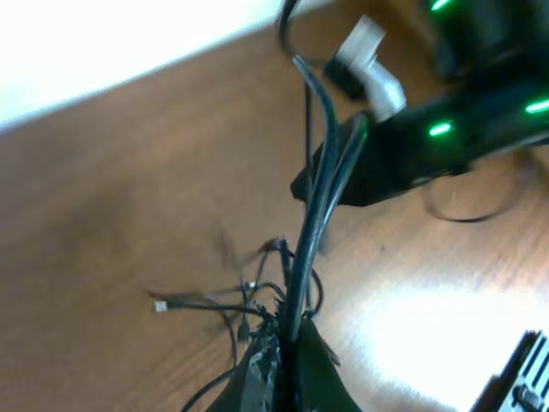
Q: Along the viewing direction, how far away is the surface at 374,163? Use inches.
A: 10.6in
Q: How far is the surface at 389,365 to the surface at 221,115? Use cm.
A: 46.8cm
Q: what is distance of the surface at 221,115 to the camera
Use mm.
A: 620mm
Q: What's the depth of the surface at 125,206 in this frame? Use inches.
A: 20.5in
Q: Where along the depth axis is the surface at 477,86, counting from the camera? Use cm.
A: 22.7cm
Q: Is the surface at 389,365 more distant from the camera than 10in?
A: yes
